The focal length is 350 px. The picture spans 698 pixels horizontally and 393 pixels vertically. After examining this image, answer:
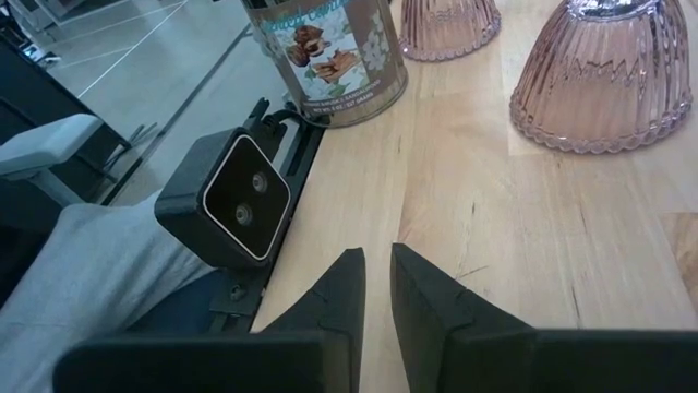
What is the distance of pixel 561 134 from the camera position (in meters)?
0.153

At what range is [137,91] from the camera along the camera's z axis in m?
2.693

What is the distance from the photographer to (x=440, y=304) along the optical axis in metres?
0.068

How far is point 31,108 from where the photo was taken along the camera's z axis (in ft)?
5.627

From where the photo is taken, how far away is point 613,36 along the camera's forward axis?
0.127 m

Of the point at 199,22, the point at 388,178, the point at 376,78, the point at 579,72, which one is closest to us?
the point at 579,72

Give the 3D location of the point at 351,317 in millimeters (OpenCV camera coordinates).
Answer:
(1, 21, 63)

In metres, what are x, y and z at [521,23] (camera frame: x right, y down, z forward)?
(0.116, -0.114, 0.230)

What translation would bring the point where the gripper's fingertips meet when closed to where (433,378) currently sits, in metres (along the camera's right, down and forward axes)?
(0.007, 0.017, -0.039)

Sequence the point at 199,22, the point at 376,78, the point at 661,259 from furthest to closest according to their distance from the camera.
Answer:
1. the point at 199,22
2. the point at 376,78
3. the point at 661,259

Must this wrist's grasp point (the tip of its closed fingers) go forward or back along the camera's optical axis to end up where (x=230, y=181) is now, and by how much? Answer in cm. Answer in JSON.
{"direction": "forward", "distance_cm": 3.3}

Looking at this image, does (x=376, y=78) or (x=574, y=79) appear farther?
(x=376, y=78)

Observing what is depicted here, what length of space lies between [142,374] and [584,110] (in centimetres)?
16.8

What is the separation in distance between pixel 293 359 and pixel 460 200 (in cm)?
13.6

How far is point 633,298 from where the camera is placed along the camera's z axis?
0.111 meters

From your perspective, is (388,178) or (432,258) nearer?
(432,258)

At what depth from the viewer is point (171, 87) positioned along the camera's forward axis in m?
2.511

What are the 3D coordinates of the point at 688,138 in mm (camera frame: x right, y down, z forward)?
(137, -24, 140)

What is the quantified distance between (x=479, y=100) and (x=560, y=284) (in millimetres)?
111

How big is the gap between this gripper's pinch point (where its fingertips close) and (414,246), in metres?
0.045

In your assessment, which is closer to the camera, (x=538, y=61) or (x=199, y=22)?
(x=538, y=61)

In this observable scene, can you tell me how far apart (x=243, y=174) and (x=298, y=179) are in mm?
54

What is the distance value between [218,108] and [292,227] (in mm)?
2049

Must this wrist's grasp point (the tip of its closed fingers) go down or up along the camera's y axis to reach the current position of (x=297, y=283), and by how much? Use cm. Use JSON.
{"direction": "down", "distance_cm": 2.0}

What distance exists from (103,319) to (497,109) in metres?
0.578

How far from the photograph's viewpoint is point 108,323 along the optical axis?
0.510 m

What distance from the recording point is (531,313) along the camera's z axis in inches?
4.65
